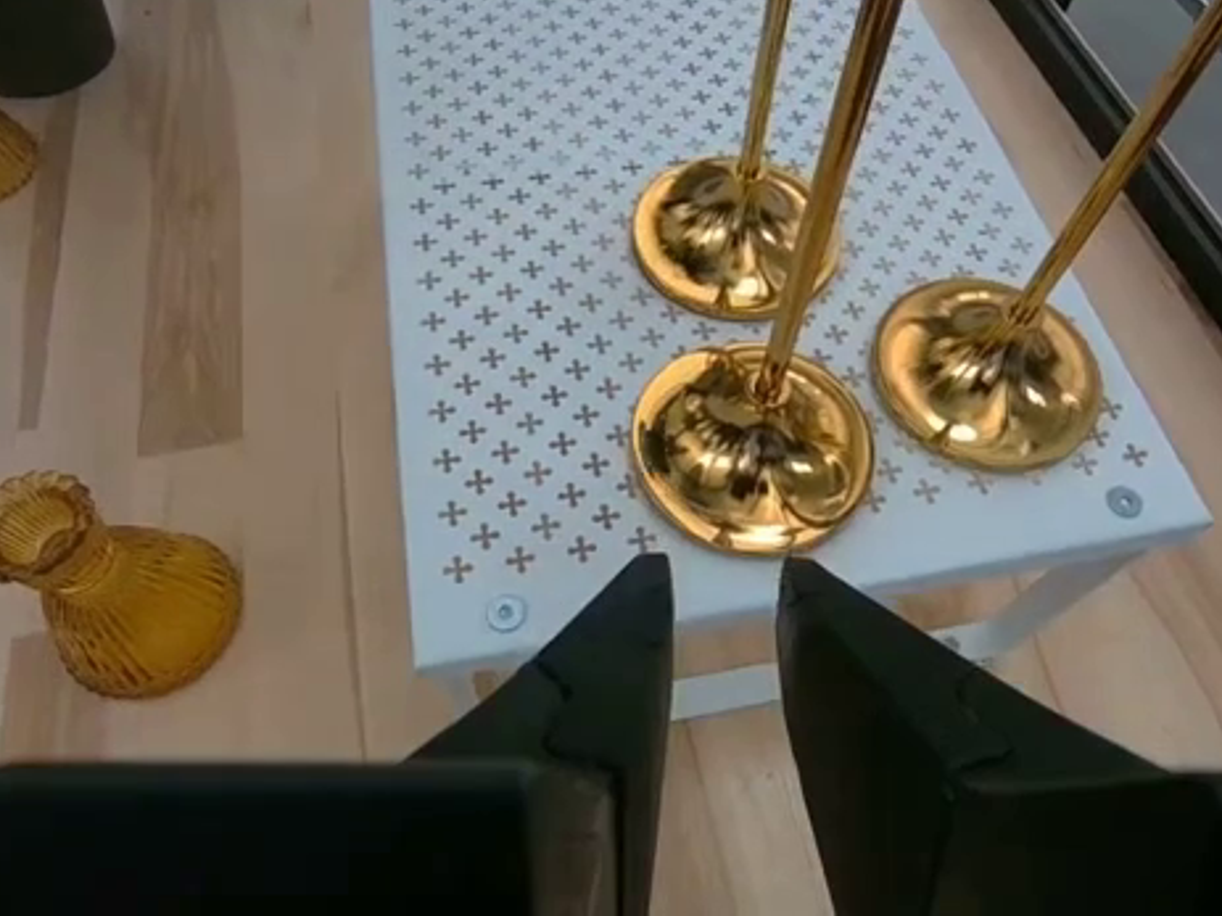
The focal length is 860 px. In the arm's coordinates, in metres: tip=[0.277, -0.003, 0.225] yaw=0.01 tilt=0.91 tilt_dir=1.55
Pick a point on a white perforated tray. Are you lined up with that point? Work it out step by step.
White perforated tray: pixel (539, 281)
Spot straight below the gripper: (642, 831)
Gap right in the picture ≈ -0.038 m
Gap up in the picture ≈ 0.137 m
Picture right, in the arm's axes = (cos(yaw), sin(yaw)) = (cos(0.01), sin(0.01)) = (1.000, 0.010)
Picture up, in the arm's axes = (-sin(yaw), cos(yaw)) = (-0.010, 1.000)
Move = gap right × picture right + gap up × picture up = -0.038 × (1.000, 0.010) + 0.137 × (-0.010, 1.000) = (-0.039, 0.137) m
Goal = tip + move = (0.277, -0.003) + (-0.039, 0.137) = (0.238, 0.134) m
Length of the move = √((-0.039)² + 0.137²) = 0.142 m
Lined up (within 0.02 m)? 0.142 ≥ 0.02, so no
